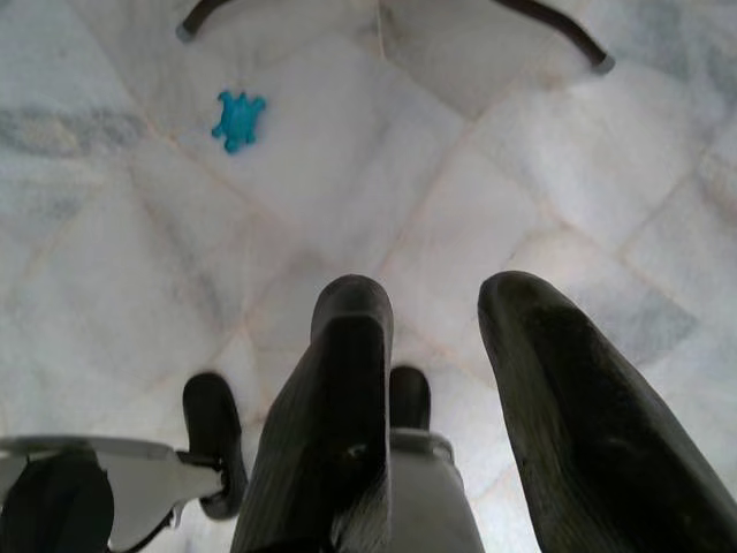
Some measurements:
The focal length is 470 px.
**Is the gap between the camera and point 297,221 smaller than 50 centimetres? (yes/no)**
No.

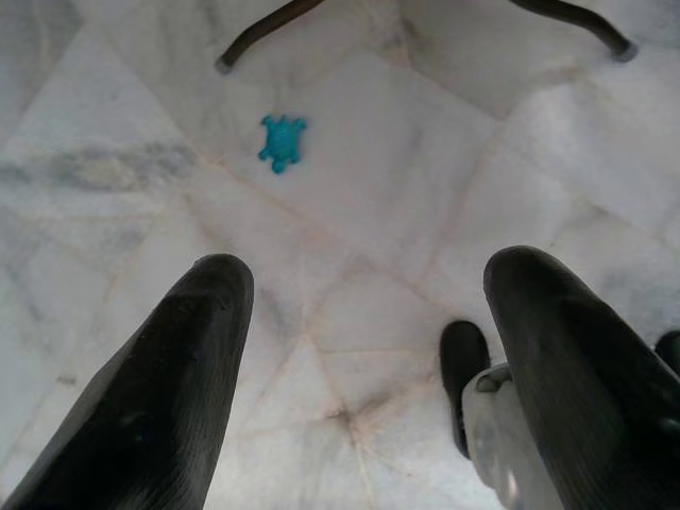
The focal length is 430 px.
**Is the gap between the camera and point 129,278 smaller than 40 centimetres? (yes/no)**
No.

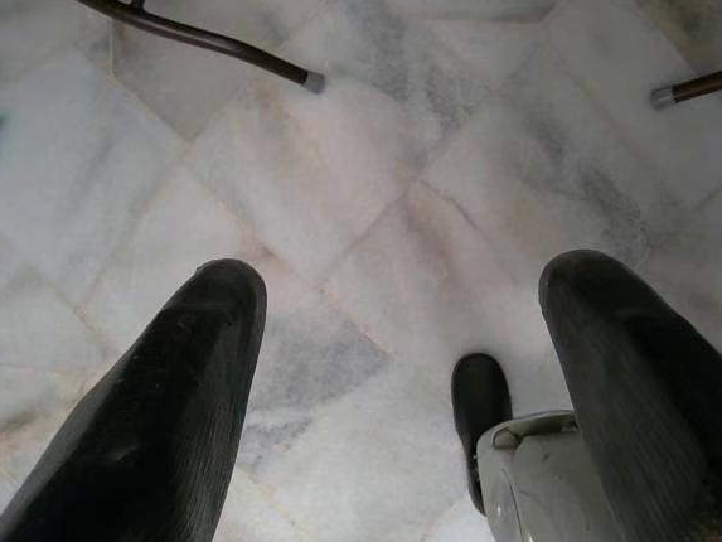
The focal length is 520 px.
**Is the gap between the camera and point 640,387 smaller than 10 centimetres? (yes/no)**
Yes.

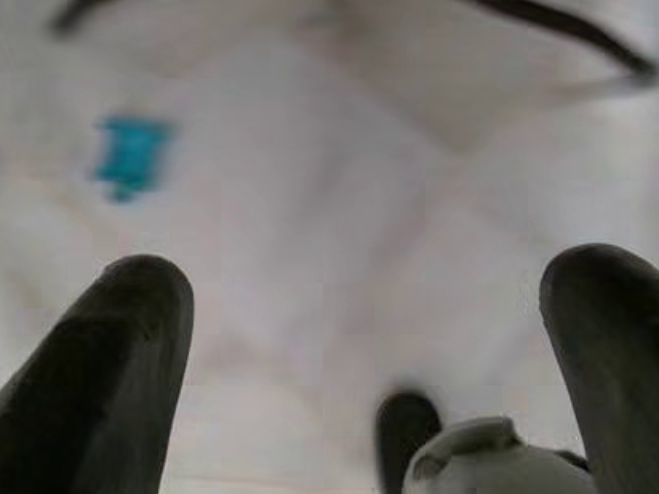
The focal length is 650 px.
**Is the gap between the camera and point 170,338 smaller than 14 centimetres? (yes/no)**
Yes.

